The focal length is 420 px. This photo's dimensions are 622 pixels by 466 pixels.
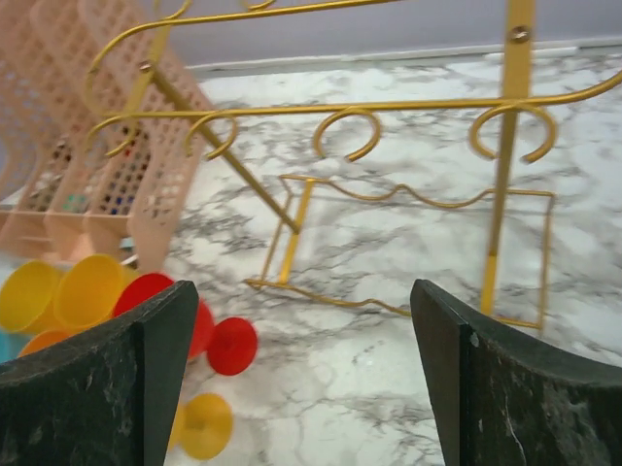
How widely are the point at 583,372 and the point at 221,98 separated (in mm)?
778

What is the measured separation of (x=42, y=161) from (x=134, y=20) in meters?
0.302

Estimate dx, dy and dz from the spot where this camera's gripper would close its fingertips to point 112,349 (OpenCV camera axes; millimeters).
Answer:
(-40, 5, -59)

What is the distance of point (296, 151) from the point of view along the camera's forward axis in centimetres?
65.3

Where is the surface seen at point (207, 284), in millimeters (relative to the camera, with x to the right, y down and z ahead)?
(-146, 74, 600)

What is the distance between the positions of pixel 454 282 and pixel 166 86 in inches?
14.42

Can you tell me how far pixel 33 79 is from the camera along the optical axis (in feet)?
1.982

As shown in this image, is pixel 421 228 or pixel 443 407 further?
pixel 421 228

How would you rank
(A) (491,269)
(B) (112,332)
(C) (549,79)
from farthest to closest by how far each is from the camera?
(C) (549,79) > (A) (491,269) > (B) (112,332)

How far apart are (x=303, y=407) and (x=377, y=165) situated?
1.089 feet

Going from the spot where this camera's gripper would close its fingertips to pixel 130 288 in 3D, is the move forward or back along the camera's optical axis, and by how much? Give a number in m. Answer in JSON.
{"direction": "forward", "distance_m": 0.279}

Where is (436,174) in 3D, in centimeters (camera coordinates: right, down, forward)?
(16.8, -7.8, 55.9)

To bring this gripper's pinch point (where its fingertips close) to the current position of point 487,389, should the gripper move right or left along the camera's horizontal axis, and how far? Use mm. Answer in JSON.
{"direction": "right", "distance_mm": 37}

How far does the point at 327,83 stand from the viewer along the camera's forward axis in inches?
27.56

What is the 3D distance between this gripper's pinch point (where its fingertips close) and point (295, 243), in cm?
37.8

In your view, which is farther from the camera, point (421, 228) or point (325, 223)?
point (325, 223)

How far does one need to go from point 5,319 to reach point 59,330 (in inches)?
3.61

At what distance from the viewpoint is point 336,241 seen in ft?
1.846

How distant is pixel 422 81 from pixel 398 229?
25.2cm

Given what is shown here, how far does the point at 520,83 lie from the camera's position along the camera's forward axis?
0.189 metres

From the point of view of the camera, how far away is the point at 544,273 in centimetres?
45.8

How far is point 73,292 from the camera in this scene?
18.24 inches

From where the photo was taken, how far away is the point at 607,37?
567mm

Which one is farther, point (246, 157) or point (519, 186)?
point (246, 157)

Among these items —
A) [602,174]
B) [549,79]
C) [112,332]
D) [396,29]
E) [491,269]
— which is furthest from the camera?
[396,29]

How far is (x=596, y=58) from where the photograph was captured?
1.833 feet

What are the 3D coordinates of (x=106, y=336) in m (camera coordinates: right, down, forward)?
(-0.046, 0.023, 0.095)
